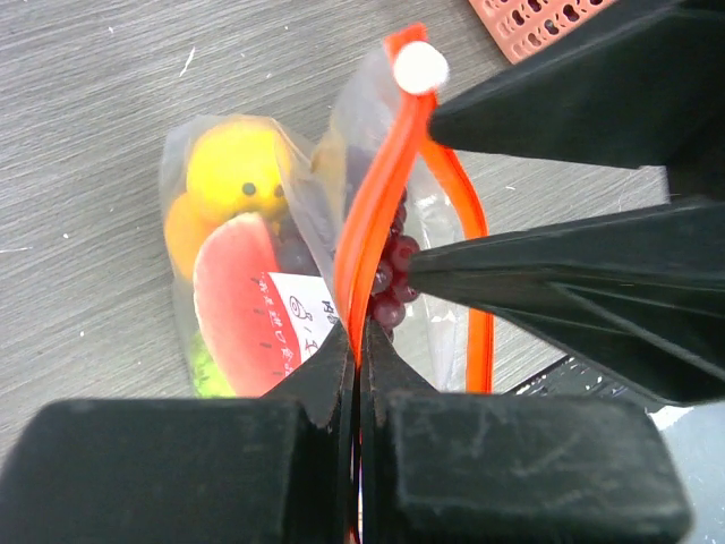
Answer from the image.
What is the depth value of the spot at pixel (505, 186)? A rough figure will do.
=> 42 centimetres
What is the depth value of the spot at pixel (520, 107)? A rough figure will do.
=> 13 centimetres
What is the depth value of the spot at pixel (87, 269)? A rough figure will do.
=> 33 centimetres
